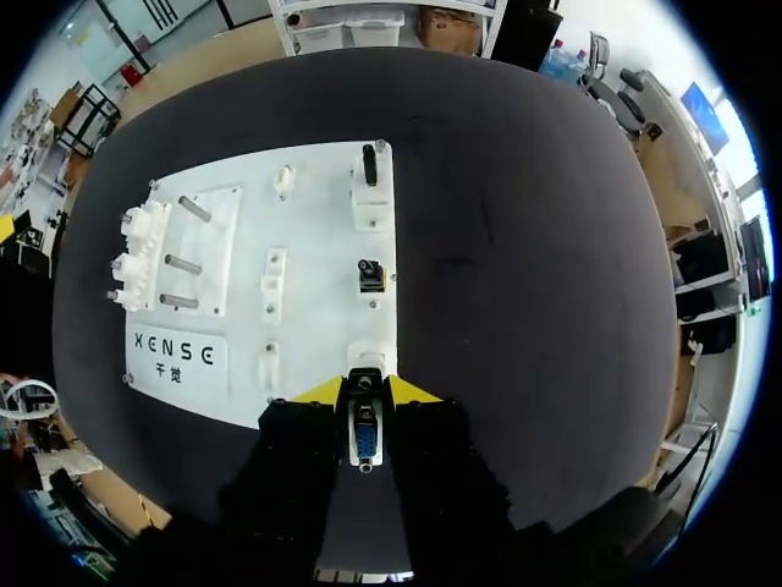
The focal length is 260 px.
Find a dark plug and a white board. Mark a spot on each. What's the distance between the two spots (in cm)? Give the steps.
Dark plug: at (370, 275), depth ≈ 17.2 cm
White board: at (231, 263), depth ≈ 19.6 cm
Offset in the image plane ≈ 12.1 cm
Depth offset = 19.6 - 17.2 = 2.4 cm
Distance = sqrt(offset in the image plane^2 + depth offset^2) = sqrt(12.1^2 + 2.4^2) = 12.3 cm
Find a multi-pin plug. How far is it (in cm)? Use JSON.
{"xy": [363, 435], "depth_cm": 10.6}
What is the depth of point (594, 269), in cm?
19.8
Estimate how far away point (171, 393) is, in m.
0.174
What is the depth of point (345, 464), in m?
0.171
